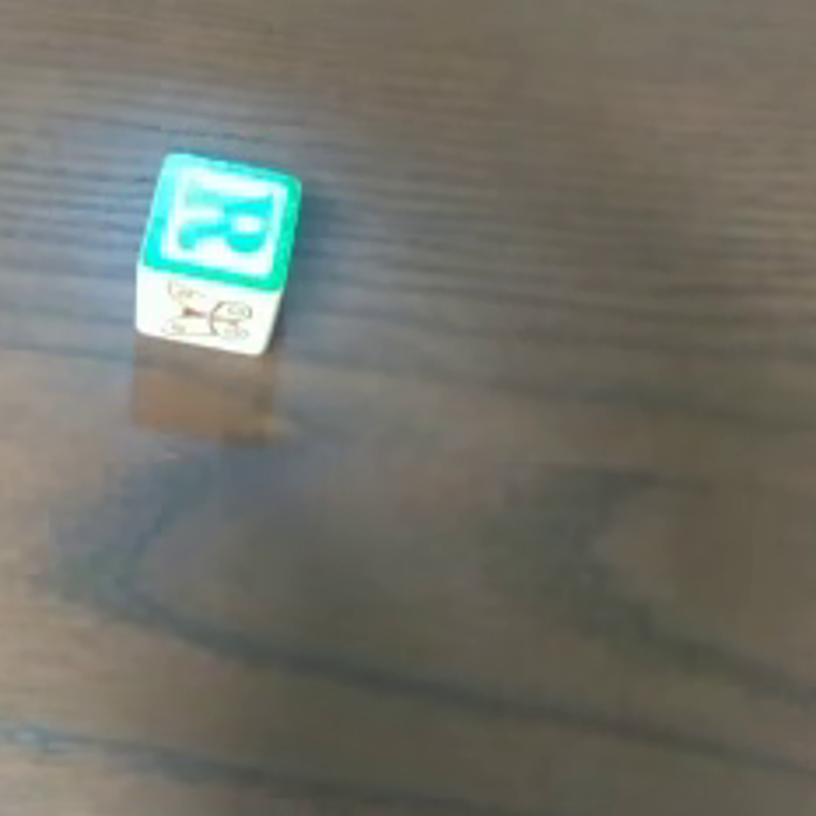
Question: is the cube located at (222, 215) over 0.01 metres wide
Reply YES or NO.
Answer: YES

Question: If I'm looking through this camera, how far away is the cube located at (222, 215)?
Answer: 0.238 metres

